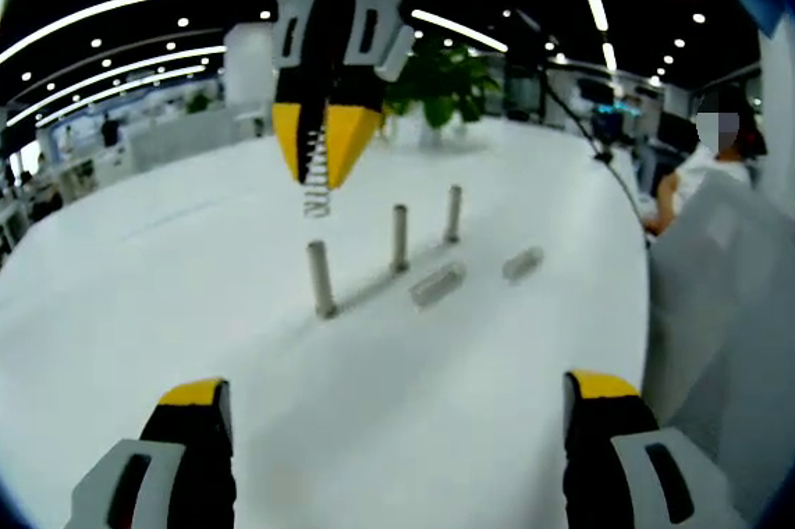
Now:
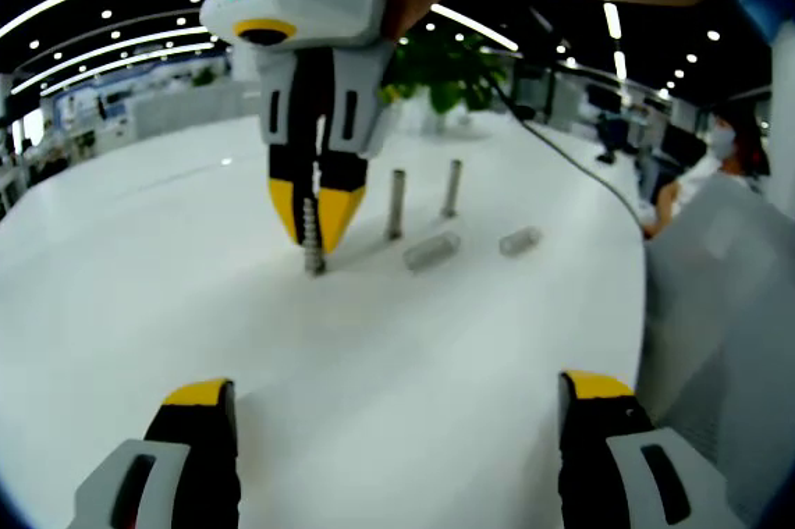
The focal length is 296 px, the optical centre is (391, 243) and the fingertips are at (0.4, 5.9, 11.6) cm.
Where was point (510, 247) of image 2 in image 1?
[513, 270]
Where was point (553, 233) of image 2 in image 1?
[555, 248]
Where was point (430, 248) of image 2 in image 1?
[436, 280]
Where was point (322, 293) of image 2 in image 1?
[331, 333]
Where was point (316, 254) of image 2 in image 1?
[325, 299]
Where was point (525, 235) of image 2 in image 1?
[528, 256]
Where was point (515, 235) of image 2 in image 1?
[518, 258]
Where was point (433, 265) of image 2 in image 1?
[439, 297]
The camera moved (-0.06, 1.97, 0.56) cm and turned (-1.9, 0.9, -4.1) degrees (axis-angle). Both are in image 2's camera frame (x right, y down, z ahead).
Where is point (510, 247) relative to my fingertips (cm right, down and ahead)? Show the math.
Same point in image 1: (513, 270)
Lens distortion: too large to triangulate
Estimated depth ~ 24.1 cm
Right of the camera ~ 10.2 cm
Down from the camera ~ 0.3 cm
Offset = (right, down, depth) - fingertips = (10.2, 0.3, 24.1) - (0.4, 5.9, 11.6) = (9.8, -5.6, 12.5) cm
Is that point where the fingertips would close? no
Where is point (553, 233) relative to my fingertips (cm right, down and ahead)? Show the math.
Same point in image 1: (555, 248)
Lens distortion: too large to triangulate
Estimated depth ~ 28.8 cm
Right of the camera ~ 17.6 cm
Down from the camera ~ -1.1 cm
Offset = (right, down, depth) - fingertips = (17.6, -1.1, 28.8) - (0.4, 5.9, 11.6) = (17.2, -7.0, 17.2) cm
Is that point where the fingertips would close? no
